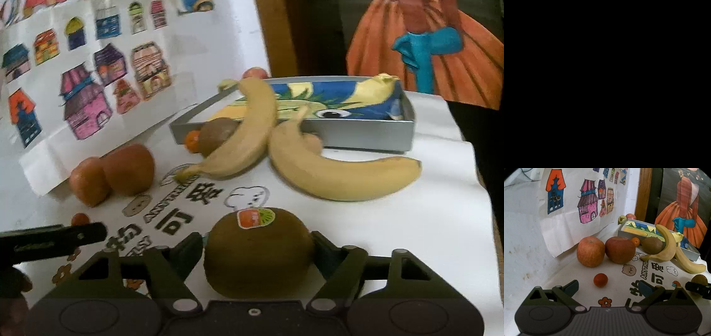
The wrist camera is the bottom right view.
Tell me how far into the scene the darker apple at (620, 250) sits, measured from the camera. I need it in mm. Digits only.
194
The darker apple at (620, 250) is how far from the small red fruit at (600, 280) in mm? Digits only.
74
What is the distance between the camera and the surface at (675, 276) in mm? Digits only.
204
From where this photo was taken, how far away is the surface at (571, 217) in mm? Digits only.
169
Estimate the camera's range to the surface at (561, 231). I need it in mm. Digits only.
152
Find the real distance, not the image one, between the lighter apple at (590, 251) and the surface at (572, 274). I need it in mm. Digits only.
58
